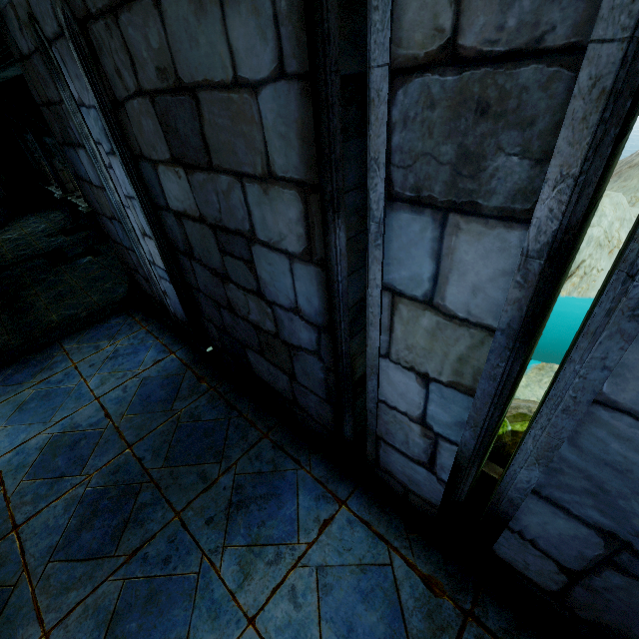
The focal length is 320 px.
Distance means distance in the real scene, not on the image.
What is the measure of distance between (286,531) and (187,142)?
318 cm

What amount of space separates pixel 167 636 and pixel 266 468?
4.32ft

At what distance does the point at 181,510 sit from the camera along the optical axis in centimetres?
295

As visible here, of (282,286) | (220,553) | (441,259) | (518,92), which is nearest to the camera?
(518,92)

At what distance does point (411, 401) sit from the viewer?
1999mm

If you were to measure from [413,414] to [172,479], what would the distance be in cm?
256

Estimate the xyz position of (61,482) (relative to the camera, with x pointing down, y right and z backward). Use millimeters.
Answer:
(1670, -2640, -3268)

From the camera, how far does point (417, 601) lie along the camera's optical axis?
2311 mm

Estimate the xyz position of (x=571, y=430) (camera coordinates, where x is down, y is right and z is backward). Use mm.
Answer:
(468, 1060, -1344)

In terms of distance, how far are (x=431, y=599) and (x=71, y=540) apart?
10.0 feet

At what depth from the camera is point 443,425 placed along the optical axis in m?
1.91

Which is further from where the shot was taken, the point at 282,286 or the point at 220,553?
the point at 220,553

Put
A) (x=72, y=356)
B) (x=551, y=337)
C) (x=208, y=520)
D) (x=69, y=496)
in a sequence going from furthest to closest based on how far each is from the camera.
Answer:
(x=551, y=337) > (x=72, y=356) > (x=69, y=496) > (x=208, y=520)

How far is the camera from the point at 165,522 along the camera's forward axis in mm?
2879

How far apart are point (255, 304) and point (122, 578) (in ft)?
8.07

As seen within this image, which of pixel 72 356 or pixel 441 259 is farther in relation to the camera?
pixel 72 356

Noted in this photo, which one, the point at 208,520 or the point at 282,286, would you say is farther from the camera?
the point at 208,520

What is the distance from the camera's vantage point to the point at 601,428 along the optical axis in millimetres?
1269

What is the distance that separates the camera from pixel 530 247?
3.61 feet

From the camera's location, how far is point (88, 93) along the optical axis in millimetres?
2996

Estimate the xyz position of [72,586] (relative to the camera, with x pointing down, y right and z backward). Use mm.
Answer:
(2140, -1980, -2561)

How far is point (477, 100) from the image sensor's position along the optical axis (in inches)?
39.8

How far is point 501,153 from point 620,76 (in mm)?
296
